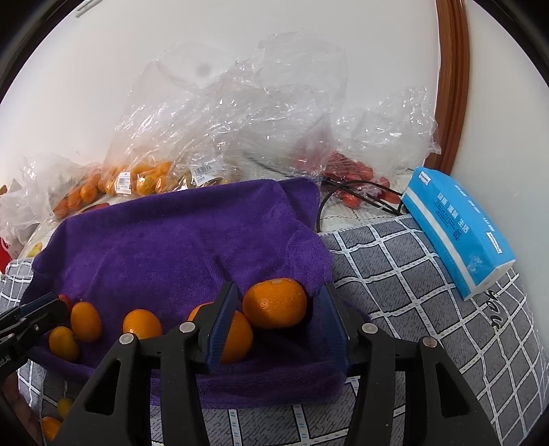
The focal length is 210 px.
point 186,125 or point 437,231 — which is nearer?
point 437,231

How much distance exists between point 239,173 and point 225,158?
0.028m

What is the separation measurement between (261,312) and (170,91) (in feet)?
1.064

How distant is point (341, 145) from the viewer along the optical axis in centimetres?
30.3

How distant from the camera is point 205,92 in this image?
0.860 ft

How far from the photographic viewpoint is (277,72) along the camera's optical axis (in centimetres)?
14.2

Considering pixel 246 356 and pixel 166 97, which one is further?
pixel 166 97

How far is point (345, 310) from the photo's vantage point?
9.1 cm

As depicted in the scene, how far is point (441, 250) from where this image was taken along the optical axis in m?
0.176

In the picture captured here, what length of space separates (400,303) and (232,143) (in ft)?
0.828

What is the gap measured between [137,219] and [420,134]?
436 millimetres

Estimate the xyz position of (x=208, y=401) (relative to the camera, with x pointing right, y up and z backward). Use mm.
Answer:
(-41, -98, -89)

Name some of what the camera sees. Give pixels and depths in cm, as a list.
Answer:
- grey checked cloth (411, 274): 17.0 cm
- orange (274, 302): 12.0 cm
- blue tissue pack (456, 226): 15.5 cm

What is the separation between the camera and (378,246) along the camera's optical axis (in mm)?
202

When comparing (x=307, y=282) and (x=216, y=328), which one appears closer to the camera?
(x=216, y=328)

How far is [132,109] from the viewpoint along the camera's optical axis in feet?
0.775

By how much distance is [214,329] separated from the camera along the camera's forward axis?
0.076 meters

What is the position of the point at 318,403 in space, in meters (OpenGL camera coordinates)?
(0.026, -0.110, -0.101)
